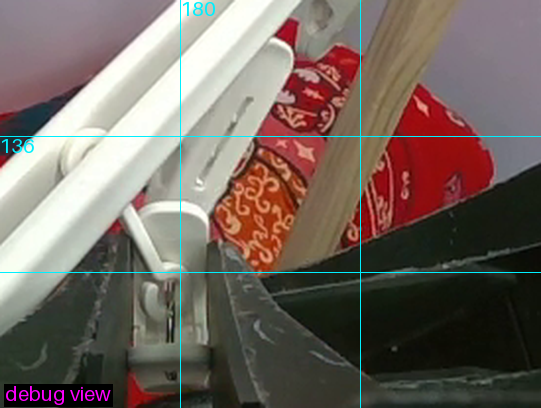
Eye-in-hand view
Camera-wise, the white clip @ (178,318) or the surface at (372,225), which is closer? the white clip @ (178,318)
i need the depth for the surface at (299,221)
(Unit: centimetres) 32.8 cm
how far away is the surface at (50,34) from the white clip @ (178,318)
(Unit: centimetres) 70.2 cm
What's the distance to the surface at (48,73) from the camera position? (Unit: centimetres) 81.5 cm
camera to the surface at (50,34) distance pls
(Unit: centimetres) 78.1 cm
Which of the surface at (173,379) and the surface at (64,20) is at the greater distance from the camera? the surface at (64,20)
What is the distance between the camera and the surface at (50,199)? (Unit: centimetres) 12.3 cm
